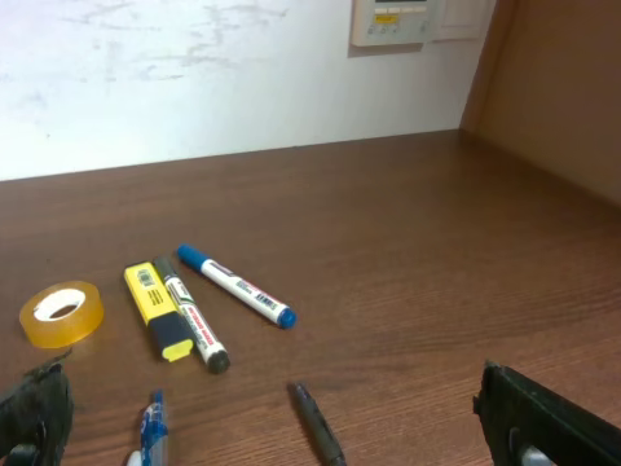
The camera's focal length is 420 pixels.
| depth reading for the black pen seen at <315, 421> | 25.6 cm |
| pixel <607, 127> camera depth | 54.6 cm |
| farther item, pixel <36, 244> vs the blue pen seen at <150, 435> | pixel <36, 244> |
| spatial distance the black pen seen at <315, 421> to the blue pen seen at <150, 435> | 9.7 cm |
